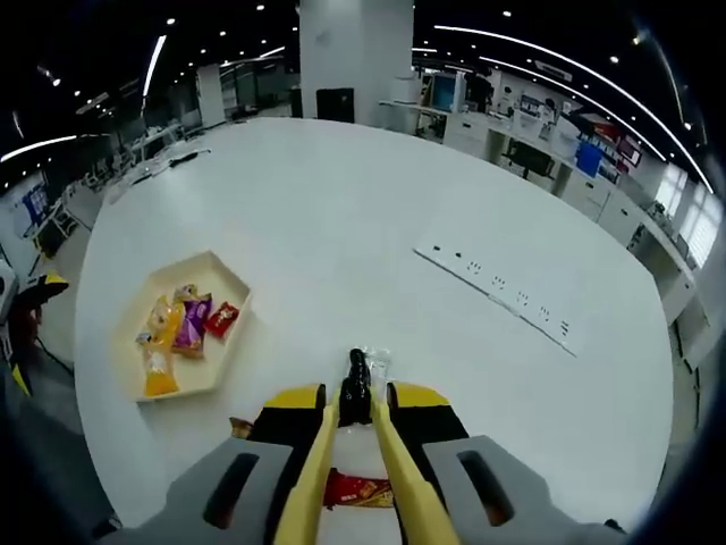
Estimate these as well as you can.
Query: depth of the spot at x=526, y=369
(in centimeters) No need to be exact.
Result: It's roughly 21 cm from the lens.
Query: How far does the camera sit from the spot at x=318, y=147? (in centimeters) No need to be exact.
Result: That's 68 cm.
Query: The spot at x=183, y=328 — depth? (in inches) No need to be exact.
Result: Estimated at 8 in.
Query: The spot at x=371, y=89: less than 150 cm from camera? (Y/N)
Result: N
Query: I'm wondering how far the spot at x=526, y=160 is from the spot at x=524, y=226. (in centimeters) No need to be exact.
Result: Approximately 268 cm.
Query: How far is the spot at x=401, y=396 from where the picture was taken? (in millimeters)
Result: Maybe 92 mm.
